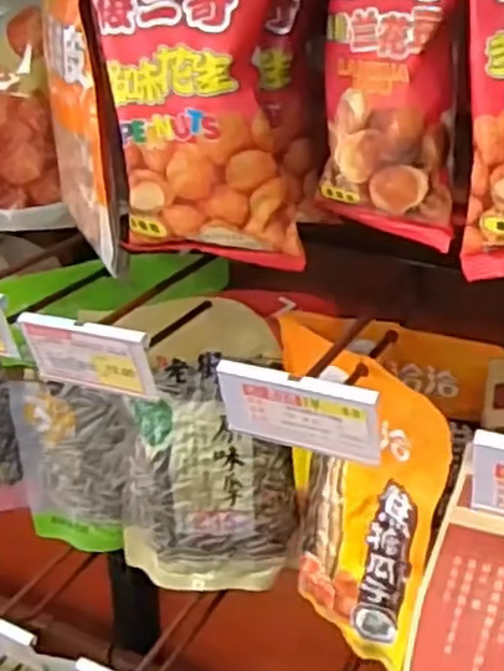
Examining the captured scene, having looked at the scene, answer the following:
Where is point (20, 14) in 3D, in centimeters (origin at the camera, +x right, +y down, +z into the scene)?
(-16.4, -22.8, 57.6)

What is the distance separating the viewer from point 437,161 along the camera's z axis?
1.208 feet

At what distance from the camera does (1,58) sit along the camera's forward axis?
0.572 m

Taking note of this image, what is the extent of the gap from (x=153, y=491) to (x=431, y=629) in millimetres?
273

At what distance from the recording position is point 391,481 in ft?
1.602

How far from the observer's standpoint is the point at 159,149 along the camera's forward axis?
16.08 inches

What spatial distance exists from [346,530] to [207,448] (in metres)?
0.124

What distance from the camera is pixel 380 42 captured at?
0.355m

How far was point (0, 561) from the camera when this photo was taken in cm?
116.2

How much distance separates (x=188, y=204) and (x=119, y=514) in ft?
1.082

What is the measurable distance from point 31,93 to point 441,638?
0.443 m

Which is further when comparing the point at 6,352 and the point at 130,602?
the point at 130,602

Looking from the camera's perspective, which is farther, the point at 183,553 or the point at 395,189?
the point at 183,553

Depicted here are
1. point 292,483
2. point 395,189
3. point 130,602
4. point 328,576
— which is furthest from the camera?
point 130,602

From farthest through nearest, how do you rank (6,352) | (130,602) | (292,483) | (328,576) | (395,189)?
(130,602), (292,483), (328,576), (6,352), (395,189)

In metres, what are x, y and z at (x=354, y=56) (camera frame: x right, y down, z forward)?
(0.047, -0.127, 0.369)

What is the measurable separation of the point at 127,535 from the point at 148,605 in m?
0.317

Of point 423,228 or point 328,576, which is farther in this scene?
point 328,576

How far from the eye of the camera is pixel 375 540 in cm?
50.9

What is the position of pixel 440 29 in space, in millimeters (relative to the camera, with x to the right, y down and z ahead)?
(80, -130, 344)

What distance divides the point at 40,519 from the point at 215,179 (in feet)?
1.335

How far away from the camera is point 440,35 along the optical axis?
13.65 inches

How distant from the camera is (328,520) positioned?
0.543 m
